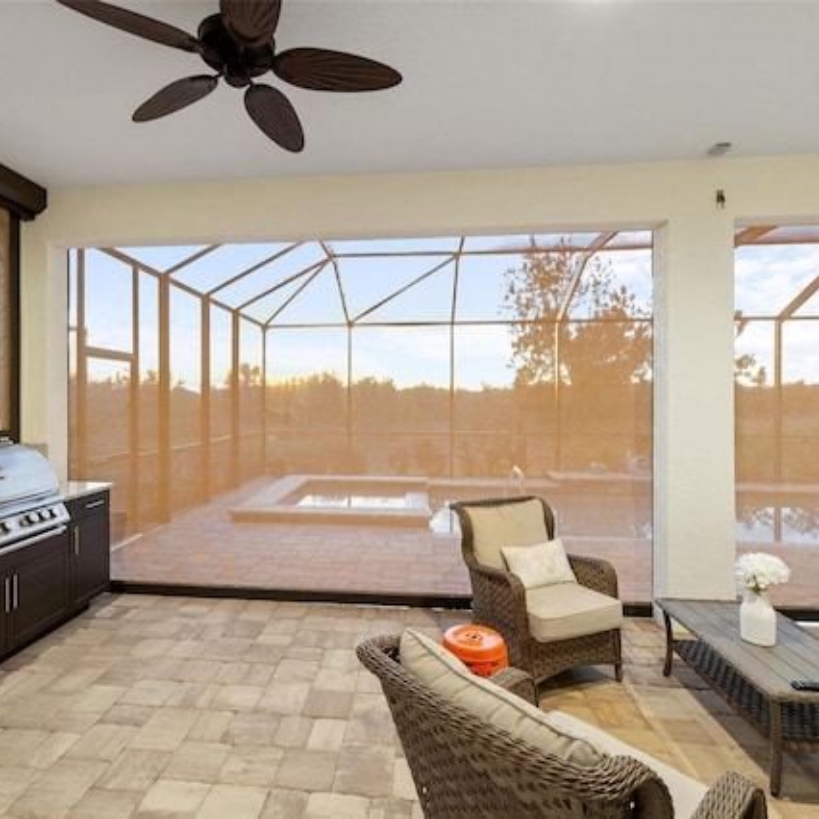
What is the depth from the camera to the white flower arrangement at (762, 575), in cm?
242.2
